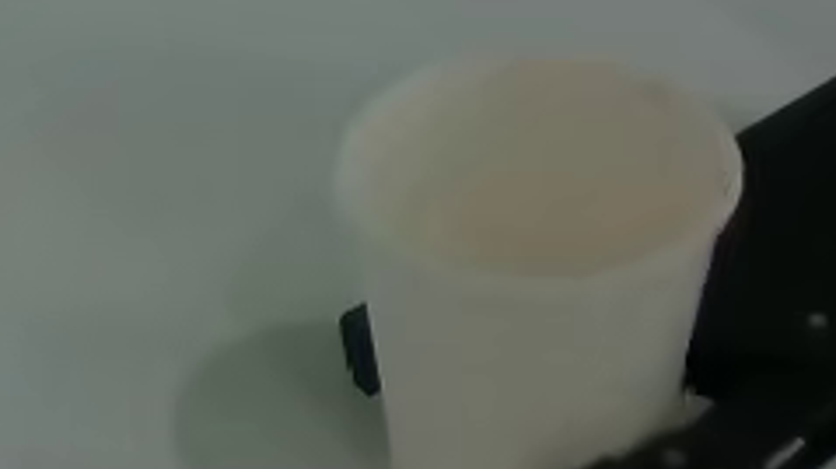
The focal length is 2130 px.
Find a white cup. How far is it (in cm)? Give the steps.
Pixel: (540, 201)
Edge pixels: (361, 261), (684, 352)
Apparent span = √((684 - 361)² + (352 - 261)²) = 336 px
True span ≈ 6.0 cm
Depth = focal length · true span / apparent span = 2130 · 6.0 / 336 = 38.0 cm
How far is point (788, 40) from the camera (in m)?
0.597
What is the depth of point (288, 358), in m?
0.467
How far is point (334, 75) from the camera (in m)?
0.558
